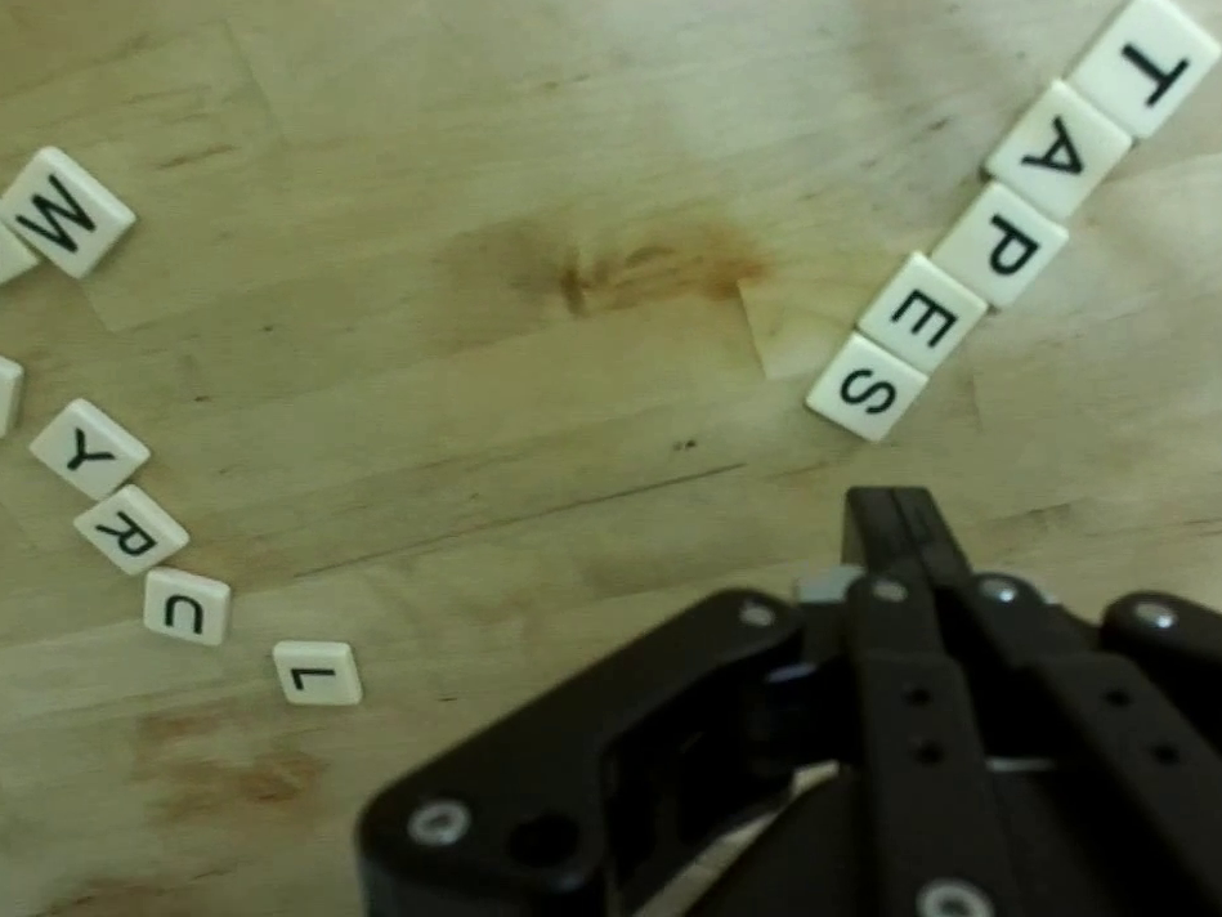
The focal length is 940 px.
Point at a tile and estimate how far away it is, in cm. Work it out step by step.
Pixel: (1062, 148)
Endpoints: (1020, 121), (1096, 184)
Apparent size = sqrt((1096 - 1020)**2 + (184 - 121)**2) = 99 px
Physical size ~ 1.9 cm
Distance = focal length * physical size / apparent size = 940 * 1.9 / 99 = 18.0 cm
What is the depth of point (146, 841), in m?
0.284
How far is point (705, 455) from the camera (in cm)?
20.8
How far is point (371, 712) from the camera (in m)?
0.253
